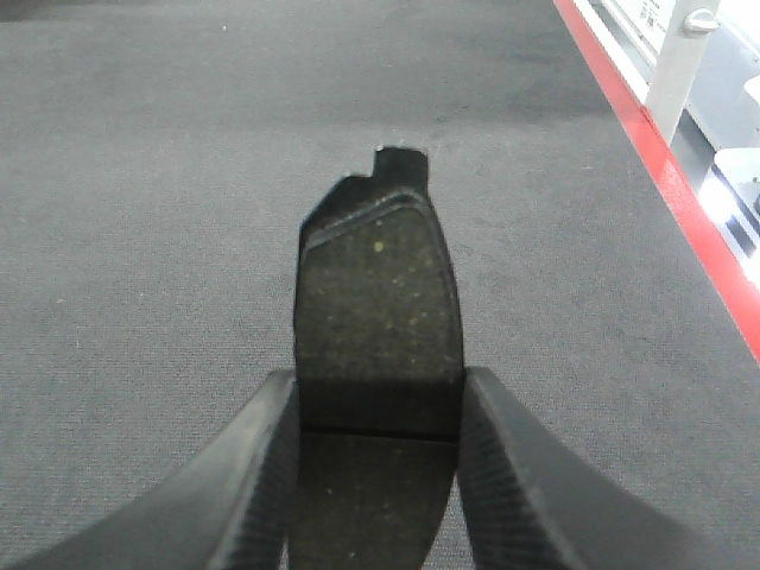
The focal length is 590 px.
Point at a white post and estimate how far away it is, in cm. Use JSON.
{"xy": [692, 20], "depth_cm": 56.5}
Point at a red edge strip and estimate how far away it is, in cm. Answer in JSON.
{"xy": [740, 296], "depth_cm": 42.6}
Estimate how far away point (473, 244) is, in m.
0.472
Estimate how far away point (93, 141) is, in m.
0.593
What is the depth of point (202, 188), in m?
0.532
